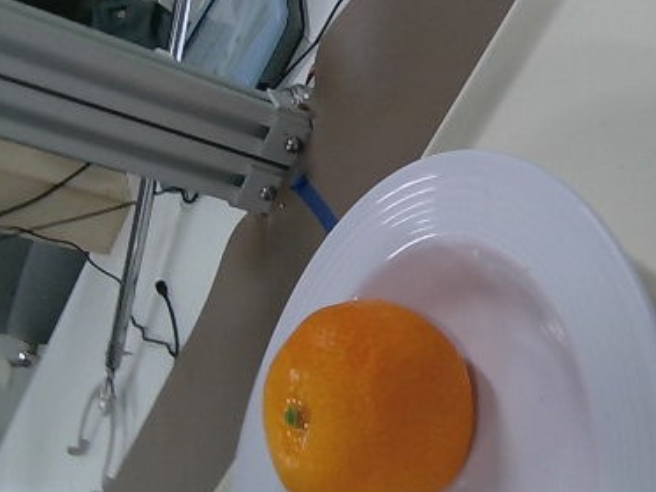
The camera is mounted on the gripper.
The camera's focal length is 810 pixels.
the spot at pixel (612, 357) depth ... 16.0 centimetres
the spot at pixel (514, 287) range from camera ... 20.8 centimetres
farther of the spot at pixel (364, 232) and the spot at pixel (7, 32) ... the spot at pixel (7, 32)
